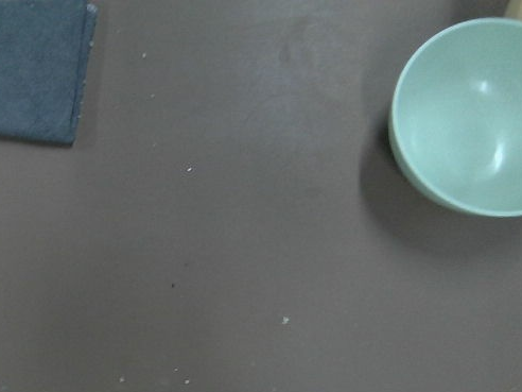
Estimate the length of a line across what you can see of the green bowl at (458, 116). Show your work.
Real span ≈ 12.5 cm
Edge pixels: (458, 24), (458, 209)
Span in pixels = 209 - 24 = 185 px
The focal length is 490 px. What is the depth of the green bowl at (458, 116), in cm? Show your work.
Distance = focal length · real span / span in pixels = 490 · 12.5 / 185 = 33.1 cm
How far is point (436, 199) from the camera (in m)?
0.322
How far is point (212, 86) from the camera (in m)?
0.393
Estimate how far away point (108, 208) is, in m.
0.391
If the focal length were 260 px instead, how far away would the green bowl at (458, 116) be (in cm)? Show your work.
Distance = focal length · real span / span in pixels = 260 · 12.5 / 185 = 17.6 cm
